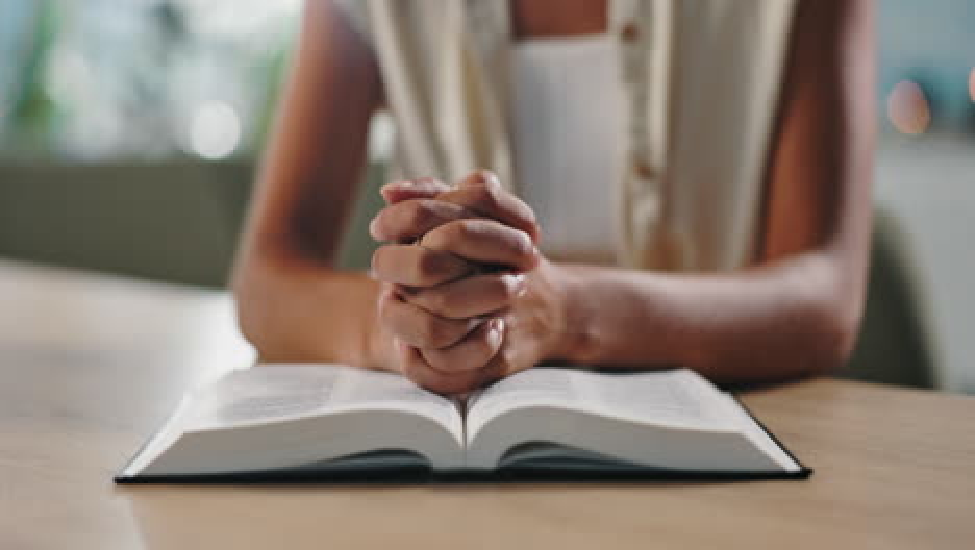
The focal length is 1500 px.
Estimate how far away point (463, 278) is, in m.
0.743
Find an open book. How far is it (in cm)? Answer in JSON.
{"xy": [455, 428], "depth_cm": 67.4}
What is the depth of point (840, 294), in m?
0.923
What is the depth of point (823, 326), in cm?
90.3
